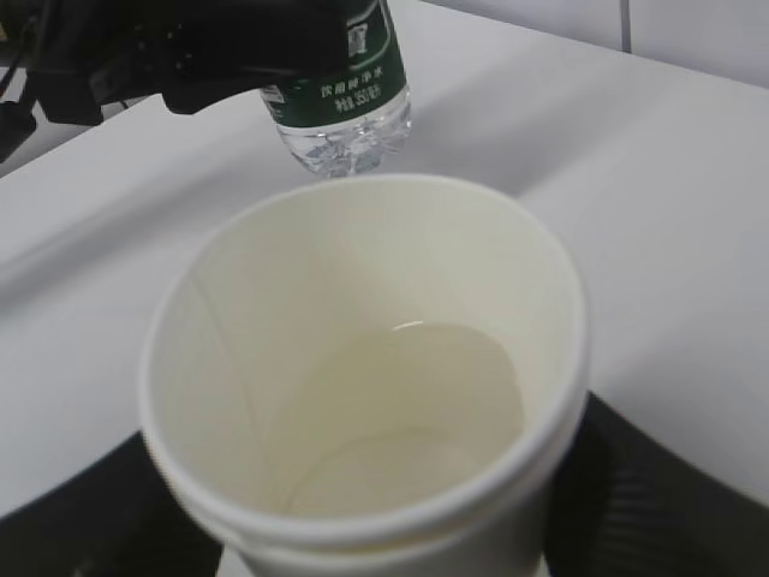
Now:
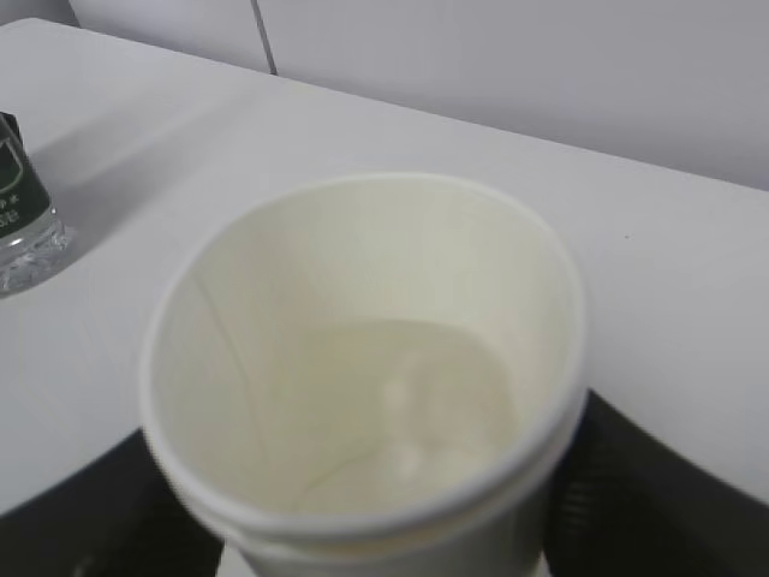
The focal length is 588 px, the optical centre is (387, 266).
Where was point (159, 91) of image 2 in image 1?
[492, 68]
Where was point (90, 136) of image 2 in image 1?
[427, 114]
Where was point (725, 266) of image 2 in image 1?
out of view
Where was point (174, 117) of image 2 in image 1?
[511, 97]
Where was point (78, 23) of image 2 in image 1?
out of view
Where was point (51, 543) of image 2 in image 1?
on the gripper
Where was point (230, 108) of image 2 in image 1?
[573, 90]
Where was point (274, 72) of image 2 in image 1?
[627, 49]
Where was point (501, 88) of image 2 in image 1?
out of view
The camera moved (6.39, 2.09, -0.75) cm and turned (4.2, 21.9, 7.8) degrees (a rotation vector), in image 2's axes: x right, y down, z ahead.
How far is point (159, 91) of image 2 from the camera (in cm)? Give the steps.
Same point in image 1: (492, 68)
Lens distortion: small
With the camera's turn undone = (492, 68) rotated by (-4.2, -21.9, -7.8) degrees = (240, 116)
Disparity in x = 240 - 159 = 81 px
Pixels from centre = 240 - 387 = -147 px
Depth = (focal length × move right - pixels from centre × move ahead) / disparity = (588 × 6.39 - (-147) × (-0.75)) / 81 = (3757.32 - 110.25) / 81 = 3647.07 / 81 = 45.0 cm
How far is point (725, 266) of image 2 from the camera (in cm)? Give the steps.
Same point in image 1: out of view, so can't triangulate
Estimated depth ≈ 23.4 cm
